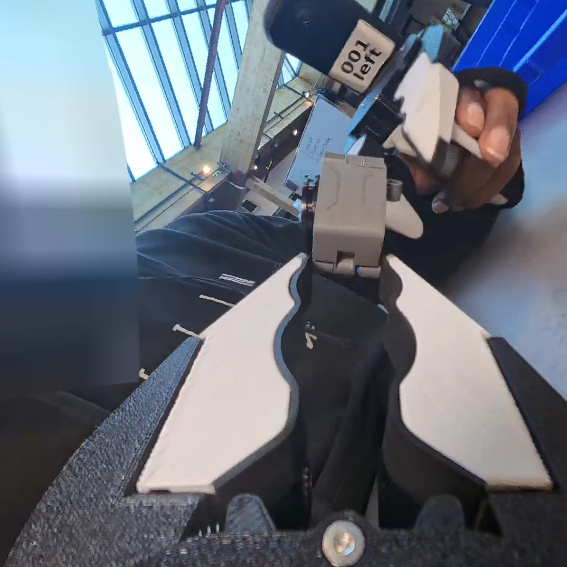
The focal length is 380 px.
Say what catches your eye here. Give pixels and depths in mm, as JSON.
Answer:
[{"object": "grey plastic block", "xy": [349, 214], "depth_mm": 128}]

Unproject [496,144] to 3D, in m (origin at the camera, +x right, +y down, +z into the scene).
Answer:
(0.105, -0.068, 0.173)

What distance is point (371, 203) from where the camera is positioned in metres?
0.129

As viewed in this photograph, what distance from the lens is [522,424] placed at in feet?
0.212

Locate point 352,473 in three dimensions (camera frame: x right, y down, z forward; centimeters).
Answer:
(5.1, 13.2, 25.7)

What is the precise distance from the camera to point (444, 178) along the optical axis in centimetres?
23.2

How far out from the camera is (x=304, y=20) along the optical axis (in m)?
0.241

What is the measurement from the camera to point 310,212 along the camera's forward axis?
0.450 ft

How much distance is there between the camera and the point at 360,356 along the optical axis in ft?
1.038

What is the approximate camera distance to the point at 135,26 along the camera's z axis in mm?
5270

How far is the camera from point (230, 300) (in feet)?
1.137
